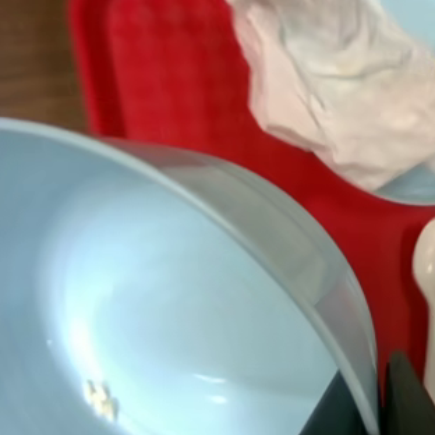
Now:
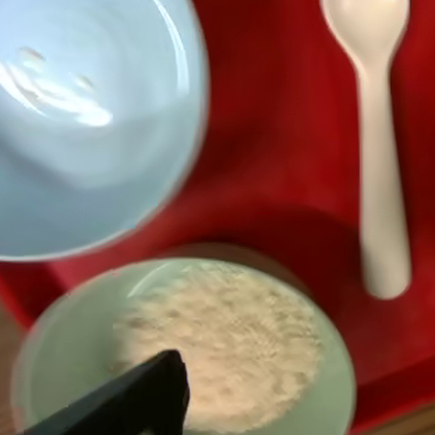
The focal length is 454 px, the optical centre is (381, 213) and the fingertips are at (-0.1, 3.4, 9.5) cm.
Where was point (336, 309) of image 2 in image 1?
out of view
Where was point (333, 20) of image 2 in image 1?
[421, 277]
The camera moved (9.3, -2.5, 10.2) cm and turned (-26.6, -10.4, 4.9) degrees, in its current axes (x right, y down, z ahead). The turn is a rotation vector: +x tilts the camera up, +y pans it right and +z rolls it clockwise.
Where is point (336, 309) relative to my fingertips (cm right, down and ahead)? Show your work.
Same point in image 1: out of view, so can't triangulate
Estimated depth ≈ 21.7 cm
Right of the camera = (x - centre x) · depth / focal length = (336 - 381) · 21.7 / 454 = -2.2 cm
Down from the camera = (y - centre y) · depth / focal length = (309 - 213) · 21.7 / 454 = 4.6 cm
Offset = (right, down, depth) - fingertips = (-2.2, 4.6, 21.7) - (-0.1, 3.4, 9.5) = (-2.1, 1.2, 12.2) cm
Between the fingers? no
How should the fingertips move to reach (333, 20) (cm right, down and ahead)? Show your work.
Same point in image 1: (421, 277)
Lens distortion: small
Corrected for the turn = (421, 277) rotated by (26.6, 10.4, -4.9) degrees = (508, 51)
Shift in x = 508 - 333 = 175 px
Pixels from centre = 508 - 381 = 127 px
Depth = (focal length · move right - pixels from centre · move ahead) / shift = (454 · 9.3 - 127 · 10.2) / 175 = (4222.2 - 1295.4) / 175 = 2926.8 / 175 = 16.7 cm
Right of the camera = (x - centre x) · depth / focal length = (333 - 381) · 16.7 / 454 = -1.8 cm
Down from the camera = (y - centre y) · depth / focal length = (20 - 213) · 16.7 / 454 = -7.1 cm
Offset = (right, down, depth) - fingertips = (-1.8, -7.1, 16.7) - (-0.1, 3.4, 9.5) = (-1.7, -10.5, 7.2) cm
Between the fingers? no
